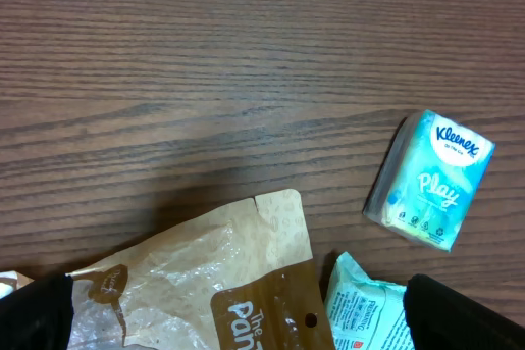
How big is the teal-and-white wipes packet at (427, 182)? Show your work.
Physical span ≈ 7.4 cm
Opposite edges: (404, 236), (454, 123)
Apparent span = √((454 − 404)² + (236 − 123)²) = 124 px
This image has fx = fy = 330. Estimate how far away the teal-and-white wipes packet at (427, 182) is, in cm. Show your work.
Depth = focal length × physical span / apparent span = 330 × 7.4 / 124 = 19.7 cm
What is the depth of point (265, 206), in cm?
18.8
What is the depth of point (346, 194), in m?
0.220
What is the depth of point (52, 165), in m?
0.207
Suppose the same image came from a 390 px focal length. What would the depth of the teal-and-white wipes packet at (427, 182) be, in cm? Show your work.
Depth = focal length × physical span / apparent span = 390 × 7.4 / 124 = 23.3 cm
